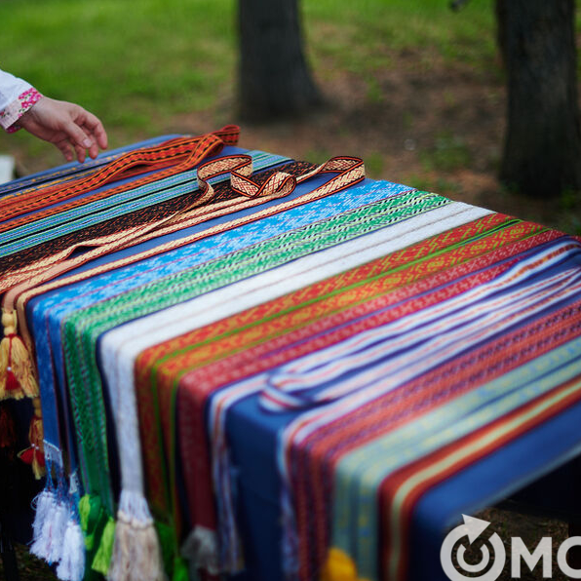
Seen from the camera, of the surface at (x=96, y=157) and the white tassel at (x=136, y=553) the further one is the surface at (x=96, y=157).
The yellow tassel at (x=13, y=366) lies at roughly 178 cm from the camera.
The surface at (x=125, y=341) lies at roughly 165 cm from the camera.
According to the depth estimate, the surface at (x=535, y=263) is 176 cm from the camera.
